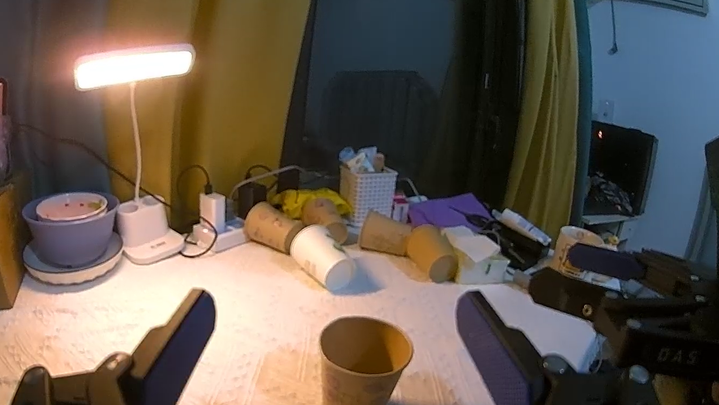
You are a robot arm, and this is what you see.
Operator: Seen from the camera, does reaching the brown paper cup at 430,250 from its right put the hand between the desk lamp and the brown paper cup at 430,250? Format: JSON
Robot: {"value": "no"}
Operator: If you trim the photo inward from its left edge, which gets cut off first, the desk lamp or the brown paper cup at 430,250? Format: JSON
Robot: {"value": "the desk lamp"}
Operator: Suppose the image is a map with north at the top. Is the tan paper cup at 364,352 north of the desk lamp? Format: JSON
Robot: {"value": "no"}
